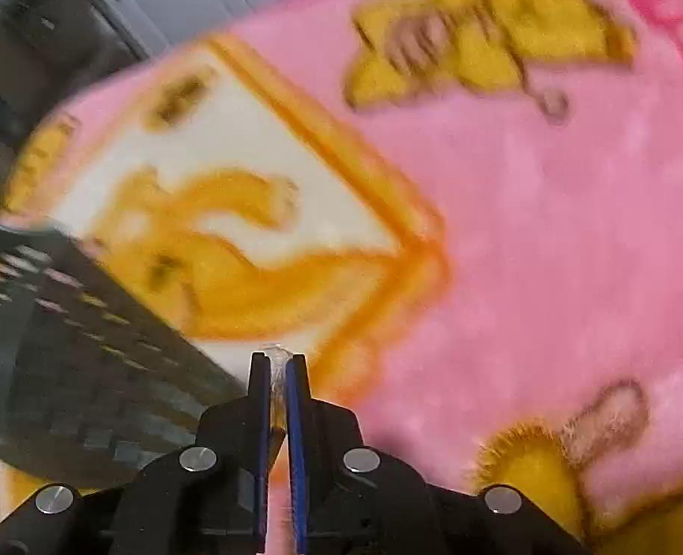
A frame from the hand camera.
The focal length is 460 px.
### What's the range from the camera to the pink blanket near column 580, row 251?
18.4 cm

### Is the spot at pixel column 496, row 264 out past 10 cm from the camera? (yes/no)
Yes

### Camera-to-spot at pixel column 605, row 244 range?
18.1 cm

### Find the distance between the dark green perforated utensil basket near column 42, row 348 and the spot at pixel column 605, row 244.
21.8 cm

### Depth of the dark green perforated utensil basket near column 42, row 348 from the viewer?
11.0 cm

### Of the spot at pixel column 115, row 274 and the spot at pixel column 425, row 389, which has the smaller depth?
The spot at pixel column 425, row 389

### Estimate depth: the spot at pixel column 622, row 26.
23.6 cm

### For the log: distance between the pink blanket near column 580, row 251 and the spot at pixel column 425, row 389?
9.1 cm

